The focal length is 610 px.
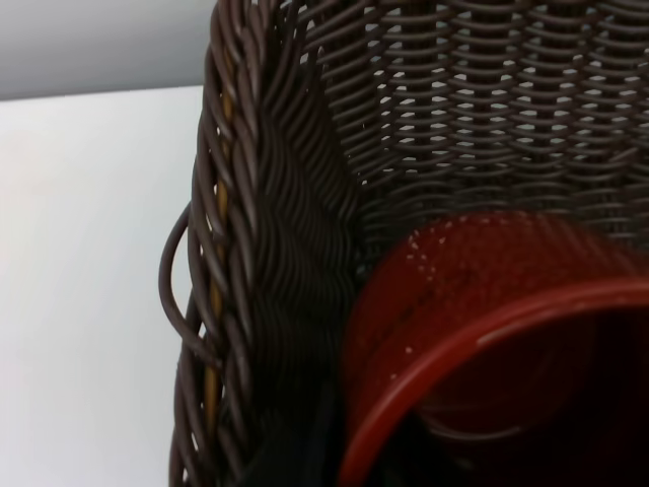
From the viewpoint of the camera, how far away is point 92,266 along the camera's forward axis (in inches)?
8.56

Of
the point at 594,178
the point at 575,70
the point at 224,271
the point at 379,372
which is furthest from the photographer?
the point at 594,178

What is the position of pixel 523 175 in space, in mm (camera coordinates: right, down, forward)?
(70, -26, 224)

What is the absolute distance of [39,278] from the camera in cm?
21.7

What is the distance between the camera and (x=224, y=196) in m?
0.14

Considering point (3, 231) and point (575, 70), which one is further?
point (3, 231)

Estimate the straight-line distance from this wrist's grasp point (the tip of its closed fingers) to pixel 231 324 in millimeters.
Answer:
29

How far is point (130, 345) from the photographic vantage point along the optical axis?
0.21m

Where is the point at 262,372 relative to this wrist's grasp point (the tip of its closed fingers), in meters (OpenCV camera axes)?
(-0.019, -0.001, 0.019)

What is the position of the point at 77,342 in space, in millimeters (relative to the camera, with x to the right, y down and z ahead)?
(-85, 32, 210)

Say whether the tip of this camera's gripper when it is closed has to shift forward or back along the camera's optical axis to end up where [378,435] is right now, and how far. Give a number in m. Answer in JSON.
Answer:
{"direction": "back", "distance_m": 0.038}

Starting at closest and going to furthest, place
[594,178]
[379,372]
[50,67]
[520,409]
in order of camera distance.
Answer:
[379,372] < [520,409] < [594,178] < [50,67]

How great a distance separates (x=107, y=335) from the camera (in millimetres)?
210

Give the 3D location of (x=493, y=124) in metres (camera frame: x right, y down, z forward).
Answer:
(0.056, -0.042, 0.211)

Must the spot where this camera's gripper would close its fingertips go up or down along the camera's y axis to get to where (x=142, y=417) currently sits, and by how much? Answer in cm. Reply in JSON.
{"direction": "down", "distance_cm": 2.5}

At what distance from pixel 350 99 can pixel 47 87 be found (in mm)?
136

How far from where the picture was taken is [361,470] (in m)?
0.09

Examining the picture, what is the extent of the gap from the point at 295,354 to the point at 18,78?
0.18 metres

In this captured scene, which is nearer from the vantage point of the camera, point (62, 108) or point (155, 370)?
point (155, 370)

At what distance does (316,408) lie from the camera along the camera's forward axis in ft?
0.34

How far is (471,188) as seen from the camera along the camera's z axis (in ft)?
0.75

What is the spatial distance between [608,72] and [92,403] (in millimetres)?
194

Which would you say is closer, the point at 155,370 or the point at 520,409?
the point at 520,409

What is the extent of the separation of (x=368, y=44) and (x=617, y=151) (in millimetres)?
98

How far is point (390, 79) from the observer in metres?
0.20

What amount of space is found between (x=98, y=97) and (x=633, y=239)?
20.4cm
